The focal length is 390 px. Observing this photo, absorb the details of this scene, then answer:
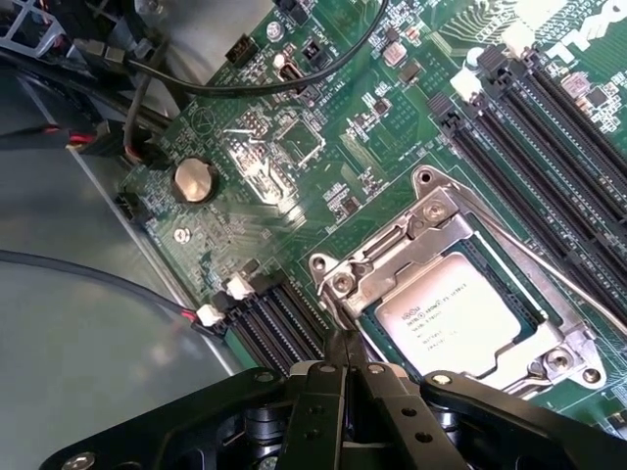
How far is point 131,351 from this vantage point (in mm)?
147

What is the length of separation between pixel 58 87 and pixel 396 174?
187 millimetres

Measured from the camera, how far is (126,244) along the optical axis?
0.182 metres

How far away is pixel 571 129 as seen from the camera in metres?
0.131

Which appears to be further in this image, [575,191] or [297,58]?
[297,58]

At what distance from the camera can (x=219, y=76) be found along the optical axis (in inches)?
6.83

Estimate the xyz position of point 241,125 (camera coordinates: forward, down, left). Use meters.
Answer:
(0.172, -0.051, 0.032)

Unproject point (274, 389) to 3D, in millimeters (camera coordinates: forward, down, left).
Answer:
(98, 38, 10)

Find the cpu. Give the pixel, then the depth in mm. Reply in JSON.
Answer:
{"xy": [452, 313], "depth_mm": 145}

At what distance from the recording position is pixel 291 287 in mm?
170

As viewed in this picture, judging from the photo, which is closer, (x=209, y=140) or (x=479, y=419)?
(x=479, y=419)

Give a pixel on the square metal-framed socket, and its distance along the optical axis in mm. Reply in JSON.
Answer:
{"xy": [432, 224], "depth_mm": 147}

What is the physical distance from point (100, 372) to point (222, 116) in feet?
0.378

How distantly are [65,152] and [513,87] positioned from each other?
0.200m

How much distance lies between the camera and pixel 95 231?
0.171 meters

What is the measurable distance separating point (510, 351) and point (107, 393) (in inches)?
5.62

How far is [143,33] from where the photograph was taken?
19.8cm

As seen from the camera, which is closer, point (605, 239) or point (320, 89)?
point (605, 239)

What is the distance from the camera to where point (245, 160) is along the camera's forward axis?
174 mm
